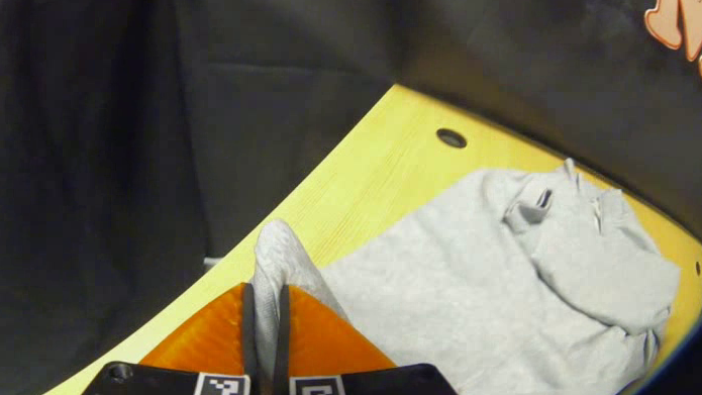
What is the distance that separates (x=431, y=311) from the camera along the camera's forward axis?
24.8cm

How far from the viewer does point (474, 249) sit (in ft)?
0.994

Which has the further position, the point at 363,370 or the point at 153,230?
the point at 153,230

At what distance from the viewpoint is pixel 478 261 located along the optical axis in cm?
29.1

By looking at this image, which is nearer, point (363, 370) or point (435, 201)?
point (363, 370)

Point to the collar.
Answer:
(540, 199)

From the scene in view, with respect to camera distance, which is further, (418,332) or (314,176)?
(314,176)

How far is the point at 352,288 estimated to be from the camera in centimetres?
25.4

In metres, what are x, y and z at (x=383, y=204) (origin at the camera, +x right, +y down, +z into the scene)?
(0.035, 0.009, 0.349)

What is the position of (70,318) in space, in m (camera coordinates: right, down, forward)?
(-0.481, 0.287, 0.388)

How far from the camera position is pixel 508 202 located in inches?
13.85

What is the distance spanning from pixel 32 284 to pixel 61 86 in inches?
13.43

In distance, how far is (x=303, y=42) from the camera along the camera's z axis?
1.639 ft

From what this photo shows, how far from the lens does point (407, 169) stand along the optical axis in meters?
0.403

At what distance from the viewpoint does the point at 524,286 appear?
269 mm

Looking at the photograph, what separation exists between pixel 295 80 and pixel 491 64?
1.184 ft

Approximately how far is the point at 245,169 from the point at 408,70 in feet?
1.417

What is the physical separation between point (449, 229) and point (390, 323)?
131 millimetres
